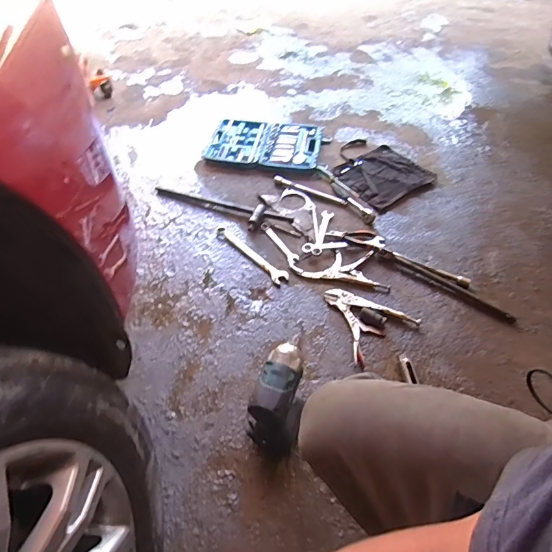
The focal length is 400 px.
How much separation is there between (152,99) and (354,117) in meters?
0.846

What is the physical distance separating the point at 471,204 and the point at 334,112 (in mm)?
696

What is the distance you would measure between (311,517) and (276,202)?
2.726ft

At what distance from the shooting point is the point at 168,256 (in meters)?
1.095

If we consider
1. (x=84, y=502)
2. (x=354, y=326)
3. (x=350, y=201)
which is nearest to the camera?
(x=84, y=502)

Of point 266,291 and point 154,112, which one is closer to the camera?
point 266,291

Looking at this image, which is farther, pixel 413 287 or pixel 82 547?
pixel 413 287

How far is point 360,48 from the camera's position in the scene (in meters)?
2.014

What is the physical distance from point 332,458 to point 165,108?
1.600 meters

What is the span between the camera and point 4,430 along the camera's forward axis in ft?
0.981

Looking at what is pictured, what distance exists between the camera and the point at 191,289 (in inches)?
40.23

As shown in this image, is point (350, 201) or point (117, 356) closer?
point (117, 356)

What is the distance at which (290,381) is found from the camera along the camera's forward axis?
616mm

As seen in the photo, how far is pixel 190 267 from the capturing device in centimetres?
106.9

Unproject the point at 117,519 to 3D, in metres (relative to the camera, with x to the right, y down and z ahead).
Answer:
(-0.184, 0.281, 0.474)

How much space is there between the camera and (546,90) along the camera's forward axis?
5.879 feet

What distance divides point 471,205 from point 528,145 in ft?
1.570

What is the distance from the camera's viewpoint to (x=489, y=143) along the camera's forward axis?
146.7 cm

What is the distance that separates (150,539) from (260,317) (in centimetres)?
52.8

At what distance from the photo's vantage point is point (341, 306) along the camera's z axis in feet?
3.196

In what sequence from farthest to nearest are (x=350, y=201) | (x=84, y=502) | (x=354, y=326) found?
(x=350, y=201) → (x=354, y=326) → (x=84, y=502)

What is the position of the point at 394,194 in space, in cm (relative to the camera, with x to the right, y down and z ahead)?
(36.8, -25.6, 124.3)

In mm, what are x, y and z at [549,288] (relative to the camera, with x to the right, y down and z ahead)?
(680, 28, 1000)
